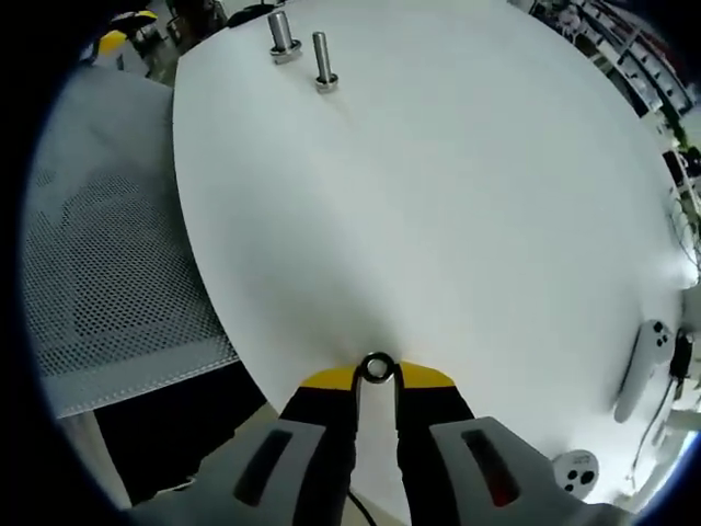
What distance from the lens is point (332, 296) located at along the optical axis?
13.4 cm

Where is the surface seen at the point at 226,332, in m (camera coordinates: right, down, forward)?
(-0.097, 0.048, 0.135)

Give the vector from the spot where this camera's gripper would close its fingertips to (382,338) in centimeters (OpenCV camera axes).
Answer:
(-0.1, -1.2, 0.2)

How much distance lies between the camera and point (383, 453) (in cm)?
11.5

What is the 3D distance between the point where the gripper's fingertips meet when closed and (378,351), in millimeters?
6

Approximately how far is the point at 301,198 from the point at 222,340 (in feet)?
0.362

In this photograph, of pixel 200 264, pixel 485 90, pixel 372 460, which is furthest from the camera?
pixel 485 90

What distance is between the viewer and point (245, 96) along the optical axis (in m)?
0.169

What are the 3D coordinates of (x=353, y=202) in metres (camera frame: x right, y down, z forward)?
(-0.008, -0.039, 0.144)

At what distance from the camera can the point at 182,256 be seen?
0.483ft

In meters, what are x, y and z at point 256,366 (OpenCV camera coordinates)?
(-0.070, 0.066, 0.126)

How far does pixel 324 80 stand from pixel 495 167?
0.159 m

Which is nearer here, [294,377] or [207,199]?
[294,377]

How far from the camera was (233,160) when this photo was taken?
153 millimetres

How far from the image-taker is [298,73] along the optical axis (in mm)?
173

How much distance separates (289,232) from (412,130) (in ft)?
0.388

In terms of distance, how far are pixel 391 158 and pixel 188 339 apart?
0.596 ft

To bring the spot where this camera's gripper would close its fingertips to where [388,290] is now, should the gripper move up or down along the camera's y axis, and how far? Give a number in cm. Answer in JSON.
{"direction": "up", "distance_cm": 3.9}

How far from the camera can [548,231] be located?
0.140m

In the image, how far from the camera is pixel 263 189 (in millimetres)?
147

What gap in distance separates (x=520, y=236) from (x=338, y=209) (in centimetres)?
12.9

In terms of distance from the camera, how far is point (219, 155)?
6.13 inches

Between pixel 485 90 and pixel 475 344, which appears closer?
pixel 475 344

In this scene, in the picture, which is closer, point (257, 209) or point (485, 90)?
point (257, 209)

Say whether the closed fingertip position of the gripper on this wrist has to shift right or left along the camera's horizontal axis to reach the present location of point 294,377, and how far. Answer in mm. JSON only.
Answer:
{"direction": "left", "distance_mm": 55}

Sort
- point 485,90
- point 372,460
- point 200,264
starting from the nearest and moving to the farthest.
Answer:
point 372,460 < point 200,264 < point 485,90
